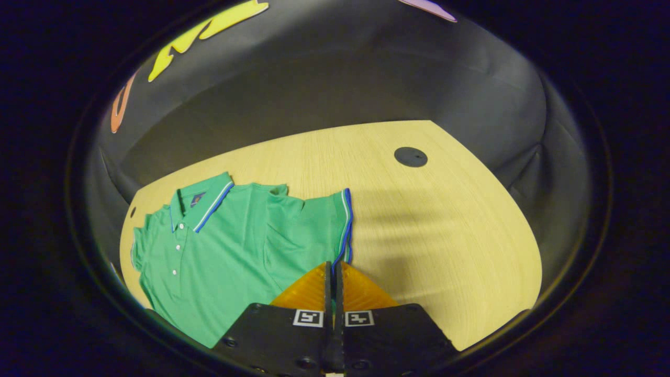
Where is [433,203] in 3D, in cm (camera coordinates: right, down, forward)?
(11.6, 1.4, 17.8)

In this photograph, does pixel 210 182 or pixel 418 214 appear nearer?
pixel 418 214

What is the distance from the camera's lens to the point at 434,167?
0.722 feet

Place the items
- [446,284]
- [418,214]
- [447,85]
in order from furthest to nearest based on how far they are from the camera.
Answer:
[447,85]
[418,214]
[446,284]

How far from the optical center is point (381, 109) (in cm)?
29.9

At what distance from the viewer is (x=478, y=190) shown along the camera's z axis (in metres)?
0.18

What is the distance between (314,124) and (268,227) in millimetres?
251

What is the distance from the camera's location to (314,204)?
0.633 ft

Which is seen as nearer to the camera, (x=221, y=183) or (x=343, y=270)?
(x=343, y=270)

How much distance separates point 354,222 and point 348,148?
0.504 ft

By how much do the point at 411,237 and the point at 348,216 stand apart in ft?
0.23

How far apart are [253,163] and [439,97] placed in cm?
41.3

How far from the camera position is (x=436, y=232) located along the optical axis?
153 mm

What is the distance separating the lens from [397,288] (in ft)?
0.40

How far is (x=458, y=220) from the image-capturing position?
0.511ft

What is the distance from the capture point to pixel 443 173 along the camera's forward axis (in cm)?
21.0

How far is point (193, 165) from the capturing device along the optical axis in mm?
324

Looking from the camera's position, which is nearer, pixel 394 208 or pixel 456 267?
pixel 456 267

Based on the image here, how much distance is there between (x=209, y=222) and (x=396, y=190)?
263mm

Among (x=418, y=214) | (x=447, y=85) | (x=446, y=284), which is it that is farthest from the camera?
(x=447, y=85)

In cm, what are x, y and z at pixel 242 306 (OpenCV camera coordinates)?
(-9.5, 12.9, 11.2)

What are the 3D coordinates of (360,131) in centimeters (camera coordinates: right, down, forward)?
(4.8, -14.1, 31.2)

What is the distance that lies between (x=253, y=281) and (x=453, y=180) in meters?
0.29
